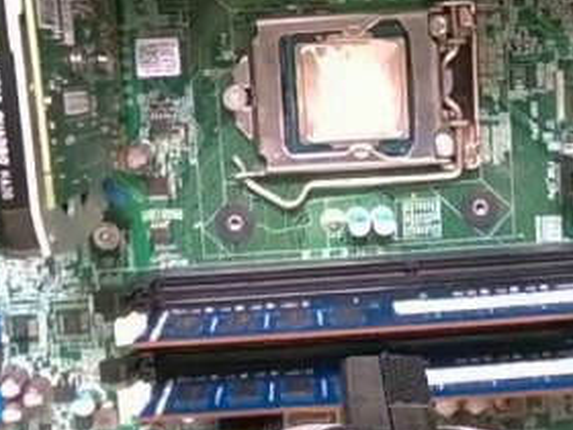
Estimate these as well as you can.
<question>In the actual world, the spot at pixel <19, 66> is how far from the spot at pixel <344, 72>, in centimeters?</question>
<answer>9.8 centimeters</answer>
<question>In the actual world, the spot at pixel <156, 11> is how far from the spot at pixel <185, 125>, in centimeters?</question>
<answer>3.5 centimeters</answer>
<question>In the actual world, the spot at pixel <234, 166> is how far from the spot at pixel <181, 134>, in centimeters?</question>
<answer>1.9 centimeters</answer>
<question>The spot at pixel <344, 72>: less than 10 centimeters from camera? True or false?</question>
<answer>False</answer>
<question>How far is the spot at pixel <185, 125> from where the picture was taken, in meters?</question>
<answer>0.244 meters</answer>
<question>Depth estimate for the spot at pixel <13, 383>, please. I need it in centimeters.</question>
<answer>25.4 centimeters</answer>
